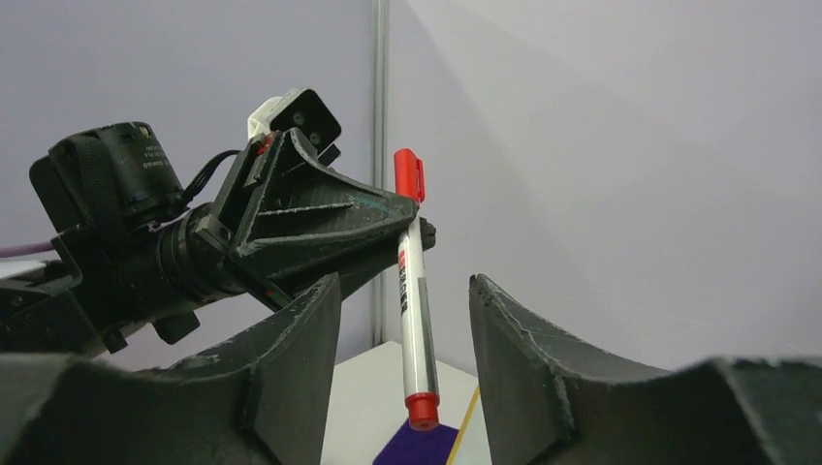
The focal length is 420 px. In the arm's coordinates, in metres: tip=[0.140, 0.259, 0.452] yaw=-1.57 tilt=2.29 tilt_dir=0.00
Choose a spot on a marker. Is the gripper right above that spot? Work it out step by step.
Marker: pixel (415, 317)
Spot straight below the gripper: (404, 298)
Error right in the picture ≈ 0.004 m
Error up in the picture ≈ -0.006 m
Picture right, in the arm's axes = (cos(yaw), sin(yaw)) = (cos(-1.57), sin(-1.57)) = (0.001, -1.000)
Picture up, in the arm's axes = (-sin(yaw), cos(yaw)) = (1.000, 0.001)
Move = error right × picture right + error up × picture up = 0.004 × (0.001, -1.000) + (-0.006) × (1.000, 0.001) = (-0.006, -0.004) m
Target = tip + move = (0.140, 0.259) + (-0.006, -0.004) = (0.134, 0.255) m
Distance to move = √((-0.006)² + (-0.004)²) = 0.007 m
Lined up (within 0.02 m)? 0.007 < 0.02, so yes
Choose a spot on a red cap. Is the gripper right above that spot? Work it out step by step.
Red cap: pixel (421, 402)
Spot straight below the gripper: (404, 298)
Error right in the picture ≈ 0.005 m
Error up in the picture ≈ -0.029 m
Picture right, in the arm's axes = (cos(yaw), sin(yaw)) = (cos(-1.57), sin(-1.57)) = (0.001, -1.000)
Picture up, in the arm's axes = (-sin(yaw), cos(yaw)) = (1.000, 0.001)
Move = error right × picture right + error up × picture up = 0.005 × (0.001, -1.000) + (-0.029) × (1.000, 0.001) = (-0.029, -0.005) m
Target = tip + move = (0.140, 0.259) + (-0.029, -0.005) = (0.111, 0.254) m
Distance to move = √((-0.029)² + (-0.005)²) = 0.029 m
Lined up (within 0.02 m)? 0.029 ≥ 0.02, so no
